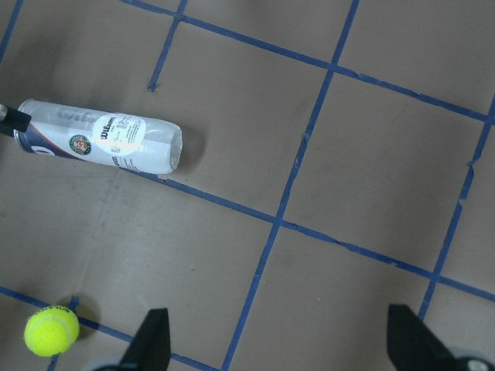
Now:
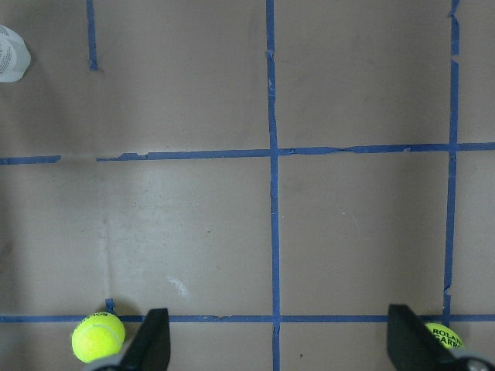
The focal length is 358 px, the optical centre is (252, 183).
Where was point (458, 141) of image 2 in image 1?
[441, 274]
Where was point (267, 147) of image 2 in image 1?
[274, 214]
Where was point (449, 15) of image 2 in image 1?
[468, 165]
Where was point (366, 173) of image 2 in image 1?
[351, 271]
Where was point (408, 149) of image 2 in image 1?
[395, 264]
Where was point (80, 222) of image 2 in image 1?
[80, 216]
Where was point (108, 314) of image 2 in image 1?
[70, 311]
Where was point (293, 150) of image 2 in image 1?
[295, 226]
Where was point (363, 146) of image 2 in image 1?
[357, 246]
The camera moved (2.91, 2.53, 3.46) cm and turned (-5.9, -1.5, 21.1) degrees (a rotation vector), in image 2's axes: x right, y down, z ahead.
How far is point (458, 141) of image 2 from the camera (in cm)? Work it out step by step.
Same point in image 1: (441, 274)
Lens distortion: small
Without the rotation = (441, 274) rotated by (5.9, 1.5, -21.1) degrees = (465, 162)
Shift in y = 162 - 141 = 21 px
Pixels from centre = 162 - 183 = -21 px
Depth = (focal length * move down - pixels from centre * move ahead) / shift = (358 * 2.53 - (-21) * 3.46) / 21 = (905.74 - (-72.66)) / 21 = 978.4 / 21 = 46.6 cm
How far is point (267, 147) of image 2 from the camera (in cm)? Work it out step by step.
Same point in image 1: (274, 214)
Lens distortion: small
Without the rotation = (274, 214) rotated by (5.9, 1.5, -21.1) degrees = (286, 166)
Shift in x = 286 - 267 = 19 px
Pixels from centre = 286 - 252 = 34 px
Depth = (focal length * move right - pixels from centre * move ahead) / shift = (358 * 2.91 - 34 * 3.46) / 19 = (1041.78 - 117.64) / 19 = 924.14 / 19 = 48.6 cm
